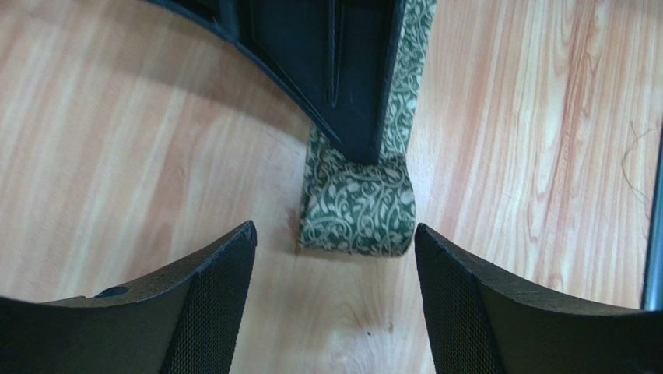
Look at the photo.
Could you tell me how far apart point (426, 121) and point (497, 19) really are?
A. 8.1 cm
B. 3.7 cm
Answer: A. 8.1 cm
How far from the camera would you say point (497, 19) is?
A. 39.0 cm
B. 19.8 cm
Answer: B. 19.8 cm
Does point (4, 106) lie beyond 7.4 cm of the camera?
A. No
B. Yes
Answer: B. Yes
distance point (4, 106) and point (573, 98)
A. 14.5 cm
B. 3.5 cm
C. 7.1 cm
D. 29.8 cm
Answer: D. 29.8 cm
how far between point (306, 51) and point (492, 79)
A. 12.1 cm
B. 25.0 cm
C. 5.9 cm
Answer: A. 12.1 cm
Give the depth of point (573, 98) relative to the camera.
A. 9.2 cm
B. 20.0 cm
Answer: B. 20.0 cm
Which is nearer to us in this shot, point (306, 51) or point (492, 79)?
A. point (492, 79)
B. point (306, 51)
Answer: B. point (306, 51)
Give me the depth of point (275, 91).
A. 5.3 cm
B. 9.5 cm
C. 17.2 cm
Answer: C. 17.2 cm
